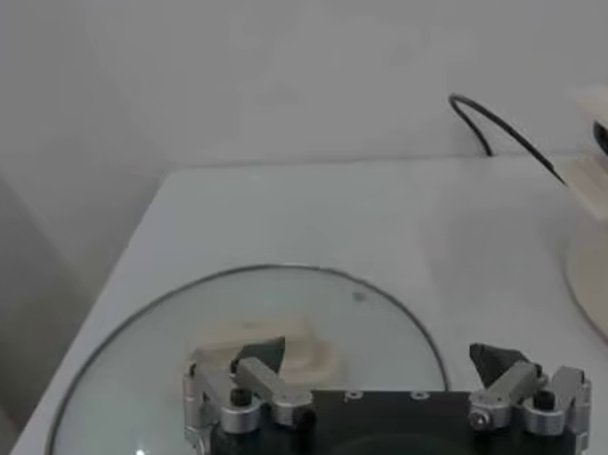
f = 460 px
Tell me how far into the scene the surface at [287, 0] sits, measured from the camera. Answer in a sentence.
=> From the viewpoint of this photo, the surface at [287, 0] is 0.544 m away.
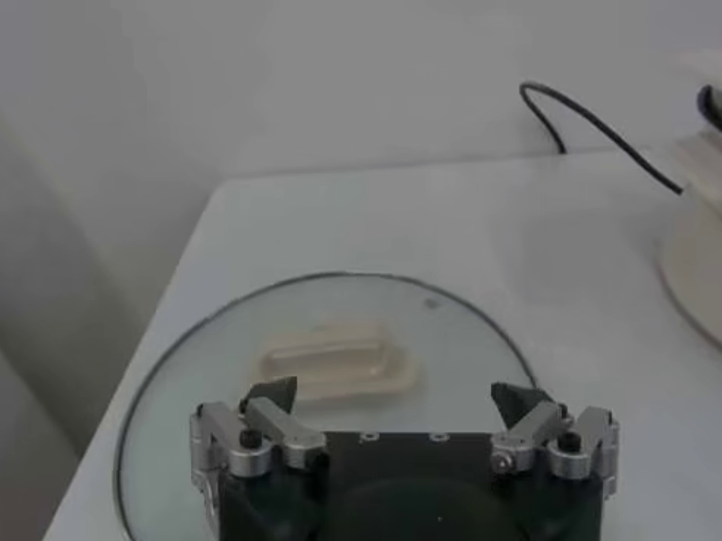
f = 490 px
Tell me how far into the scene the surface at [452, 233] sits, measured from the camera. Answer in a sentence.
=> From the viewpoint of this photo, the surface at [452, 233] is 0.505 m away.
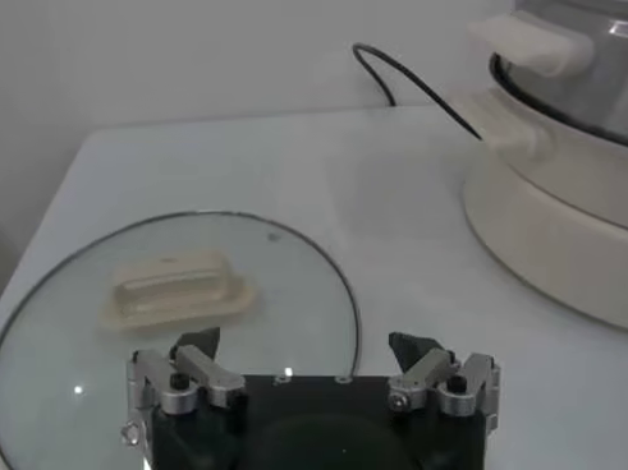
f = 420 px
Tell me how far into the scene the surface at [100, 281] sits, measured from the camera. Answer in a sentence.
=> From the viewpoint of this photo, the surface at [100, 281] is 0.363 m away.
